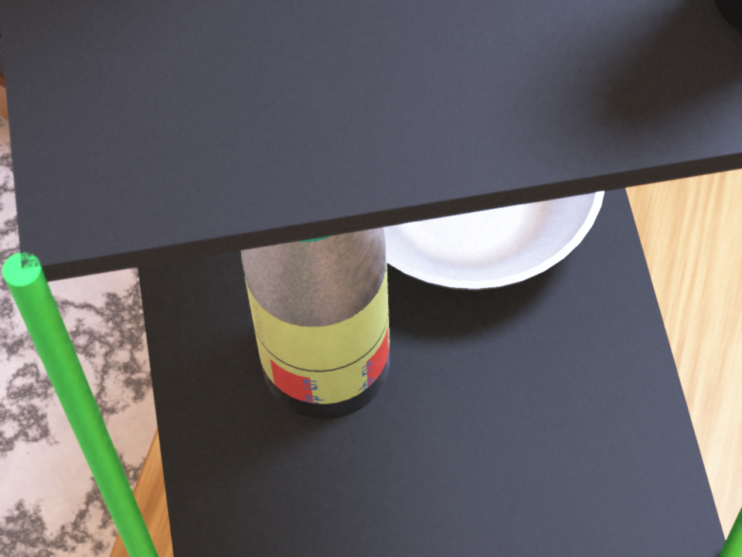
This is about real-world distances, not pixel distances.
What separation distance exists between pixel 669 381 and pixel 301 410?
0.145 m

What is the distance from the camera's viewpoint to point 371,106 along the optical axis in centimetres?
38.9

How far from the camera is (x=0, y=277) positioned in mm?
2069

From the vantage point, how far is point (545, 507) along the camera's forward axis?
2.152ft

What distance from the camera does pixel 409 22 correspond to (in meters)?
0.400

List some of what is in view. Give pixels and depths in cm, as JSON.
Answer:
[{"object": "bottle", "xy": [321, 320], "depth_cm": 60.0}]

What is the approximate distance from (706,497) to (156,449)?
16.76 inches

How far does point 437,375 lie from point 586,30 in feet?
0.991

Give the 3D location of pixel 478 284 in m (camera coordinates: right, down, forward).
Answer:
(0.041, 0.002, 0.666)

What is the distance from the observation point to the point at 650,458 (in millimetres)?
664

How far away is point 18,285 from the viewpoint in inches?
14.55

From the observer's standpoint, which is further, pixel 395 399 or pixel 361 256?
pixel 395 399

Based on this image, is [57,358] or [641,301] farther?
[641,301]

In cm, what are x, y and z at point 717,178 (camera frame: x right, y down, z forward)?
(21.6, -6.2, 107.6)

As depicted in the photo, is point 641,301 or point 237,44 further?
point 641,301

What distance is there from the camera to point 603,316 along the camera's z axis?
69.3 cm

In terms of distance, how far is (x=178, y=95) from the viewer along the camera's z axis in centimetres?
39.2
